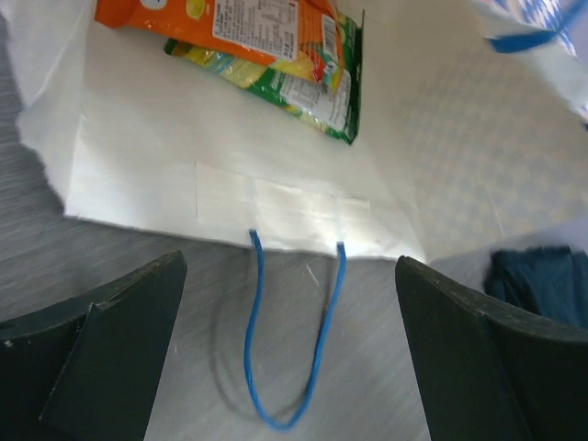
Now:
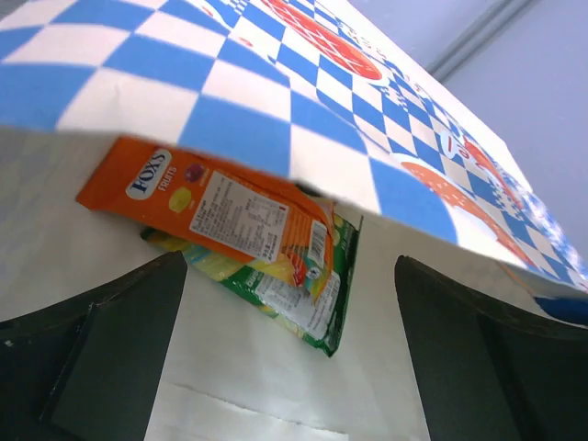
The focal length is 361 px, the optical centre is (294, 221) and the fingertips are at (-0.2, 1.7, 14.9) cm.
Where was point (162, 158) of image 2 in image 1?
out of view
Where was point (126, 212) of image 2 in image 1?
[147, 26]
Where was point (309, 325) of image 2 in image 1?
[330, 119]
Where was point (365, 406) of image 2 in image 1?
[380, 179]
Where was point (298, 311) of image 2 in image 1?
[319, 108]
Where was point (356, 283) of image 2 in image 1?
[363, 81]
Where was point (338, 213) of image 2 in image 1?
[340, 10]
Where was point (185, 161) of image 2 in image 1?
out of view
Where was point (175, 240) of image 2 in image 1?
[199, 50]
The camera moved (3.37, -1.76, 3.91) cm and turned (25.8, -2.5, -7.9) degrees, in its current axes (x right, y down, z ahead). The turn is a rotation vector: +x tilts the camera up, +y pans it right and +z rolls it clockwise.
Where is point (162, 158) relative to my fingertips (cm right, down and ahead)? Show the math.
Same point in image 1: out of view, so can't triangulate
Depth ≈ 25.0 cm
Right of the camera = (x - centre x) · depth / focal length = (162 - 294) · 25.0 / 361 = -9.1 cm
Down from the camera = (y - centre y) · depth / focal length = (158 - 221) · 25.0 / 361 = -4.4 cm
Offset = (right, down, depth) - fingertips = (-9.1, -4.4, 25.0) - (-0.2, 1.7, 14.9) = (-8.9, -6.1, 10.1) cm
Between the fingers? no
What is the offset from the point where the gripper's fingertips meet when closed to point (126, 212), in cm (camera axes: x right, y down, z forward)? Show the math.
Same point in image 1: (147, 26)
Lens distortion: small
Without the rotation = (147, 26) rotated by (-25.8, 2.5, 7.9) degrees = (196, 192)
Shift in x = 196 - 126 = 70 px
Pixels from centre = 196 - 294 = -98 px
Depth = (focal length · move right - pixels from centre · move ahead) / shift = (361 · 3.37 - (-98) · 3.91) / 70 = (1216.57 - (-383.18)) / 70 = 1599.75 / 70 = 22.9 cm
Right of the camera = (x - centre x) · depth / focal length = (126 - 294) · 22.9 / 361 = -10.7 cm
Down from the camera = (y - centre y) · depth / focal length = (212 - 221) · 22.9 / 361 = -0.6 cm
Offset = (right, down, depth) - fingertips = (-10.7, -0.6, 22.9) - (-0.2, 1.7, 14.9) = (-10.5, -2.3, 8.0) cm
Between the fingers? no
